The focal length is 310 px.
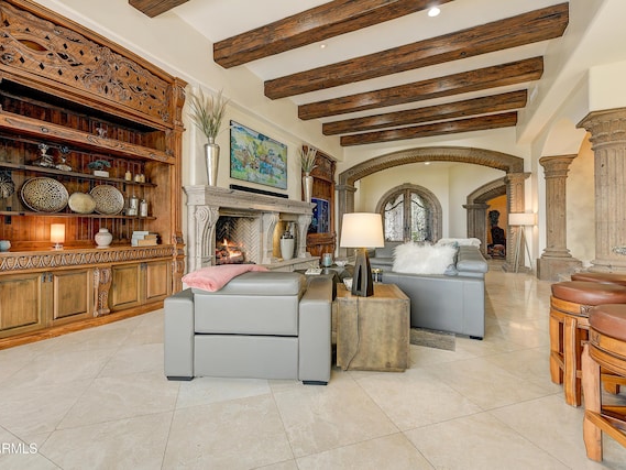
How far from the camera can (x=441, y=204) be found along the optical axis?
10.3m

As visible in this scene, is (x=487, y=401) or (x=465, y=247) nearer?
(x=487, y=401)

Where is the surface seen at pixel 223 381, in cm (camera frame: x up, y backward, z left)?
(-94, -195, 57)

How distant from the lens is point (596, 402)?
4.29 ft

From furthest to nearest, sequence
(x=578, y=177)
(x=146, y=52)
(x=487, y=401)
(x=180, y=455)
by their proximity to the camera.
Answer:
1. (x=578, y=177)
2. (x=146, y=52)
3. (x=487, y=401)
4. (x=180, y=455)

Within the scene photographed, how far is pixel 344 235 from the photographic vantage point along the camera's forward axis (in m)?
2.22

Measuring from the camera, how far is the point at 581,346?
1.75 metres

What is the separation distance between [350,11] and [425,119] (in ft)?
11.6

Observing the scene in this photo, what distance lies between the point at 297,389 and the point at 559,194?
6454 millimetres

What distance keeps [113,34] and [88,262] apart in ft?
7.43

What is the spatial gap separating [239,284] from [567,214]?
6.96m

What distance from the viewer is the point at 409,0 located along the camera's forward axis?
9.83 ft

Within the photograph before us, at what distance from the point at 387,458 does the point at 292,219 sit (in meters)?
5.25

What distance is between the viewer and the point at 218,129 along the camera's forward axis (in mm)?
4051

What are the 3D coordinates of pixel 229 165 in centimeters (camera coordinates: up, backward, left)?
(104, -458, 126)

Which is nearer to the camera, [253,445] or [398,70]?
[253,445]

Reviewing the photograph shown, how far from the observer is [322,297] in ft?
6.36

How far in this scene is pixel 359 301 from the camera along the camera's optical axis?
2.06 metres

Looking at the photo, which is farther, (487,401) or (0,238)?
(0,238)

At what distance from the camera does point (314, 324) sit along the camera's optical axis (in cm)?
186

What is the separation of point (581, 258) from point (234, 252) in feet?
21.9

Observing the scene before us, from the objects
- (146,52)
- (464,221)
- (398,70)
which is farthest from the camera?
(464,221)

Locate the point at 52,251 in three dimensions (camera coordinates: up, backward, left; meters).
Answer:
(-0.15, -2.68, 2.30)
